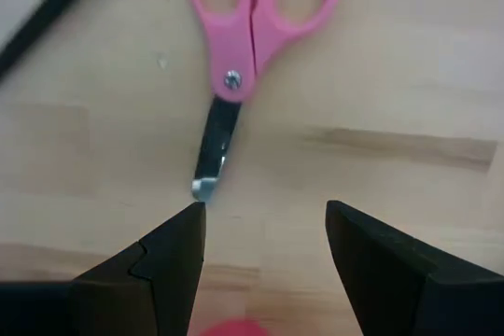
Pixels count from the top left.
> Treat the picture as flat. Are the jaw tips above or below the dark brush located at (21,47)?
Below.
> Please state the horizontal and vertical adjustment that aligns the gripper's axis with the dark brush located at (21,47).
Left 102 millimetres, then up 58 millimetres.
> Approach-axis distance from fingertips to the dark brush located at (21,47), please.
Around 38 millimetres.
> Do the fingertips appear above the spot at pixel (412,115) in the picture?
No.
